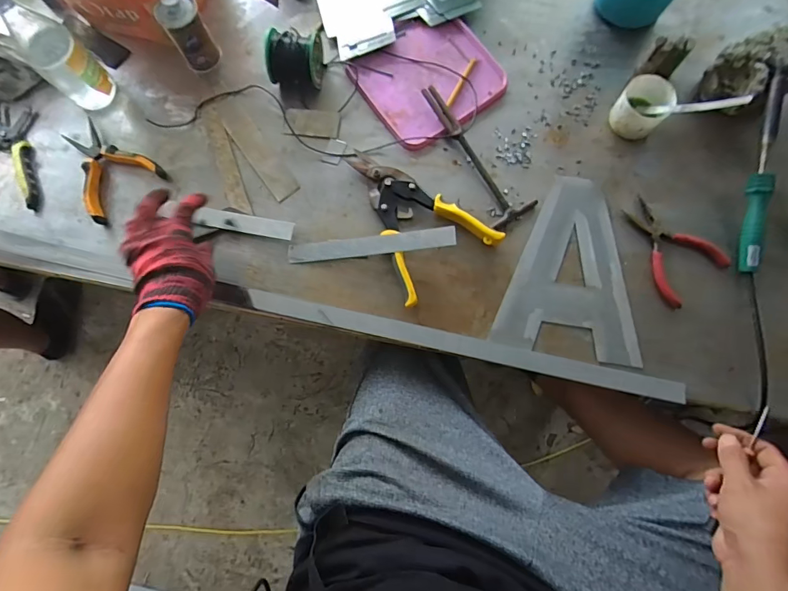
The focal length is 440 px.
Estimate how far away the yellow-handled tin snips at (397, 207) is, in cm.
58.9
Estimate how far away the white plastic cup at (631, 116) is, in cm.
58.9
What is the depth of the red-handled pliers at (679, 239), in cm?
57.7
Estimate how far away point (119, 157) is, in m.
0.602
